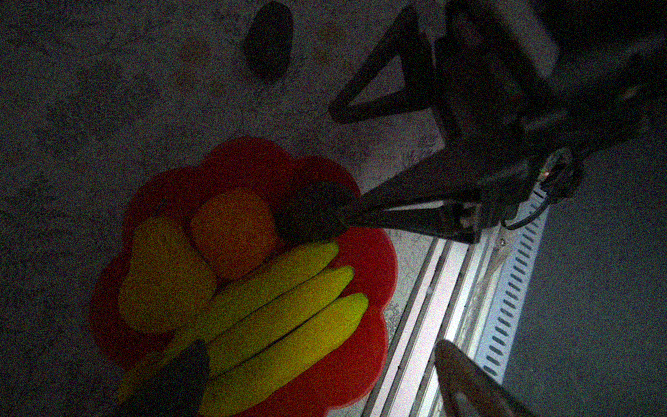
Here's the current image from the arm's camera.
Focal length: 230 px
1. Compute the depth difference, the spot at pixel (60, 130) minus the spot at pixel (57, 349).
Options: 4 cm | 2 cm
4 cm
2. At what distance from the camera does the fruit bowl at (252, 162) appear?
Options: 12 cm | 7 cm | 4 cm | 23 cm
23 cm
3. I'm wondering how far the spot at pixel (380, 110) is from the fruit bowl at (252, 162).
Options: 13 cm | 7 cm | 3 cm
13 cm
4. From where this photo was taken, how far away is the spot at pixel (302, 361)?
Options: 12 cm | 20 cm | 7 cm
20 cm
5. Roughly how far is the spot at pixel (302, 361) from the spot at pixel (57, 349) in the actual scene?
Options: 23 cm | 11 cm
23 cm
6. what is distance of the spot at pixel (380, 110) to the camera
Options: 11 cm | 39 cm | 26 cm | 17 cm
17 cm
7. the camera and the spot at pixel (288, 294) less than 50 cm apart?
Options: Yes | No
Yes
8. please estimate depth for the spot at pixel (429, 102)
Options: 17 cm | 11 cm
17 cm
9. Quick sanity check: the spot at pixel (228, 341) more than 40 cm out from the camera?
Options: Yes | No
No
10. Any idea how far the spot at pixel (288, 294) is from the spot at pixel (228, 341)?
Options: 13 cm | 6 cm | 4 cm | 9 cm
6 cm
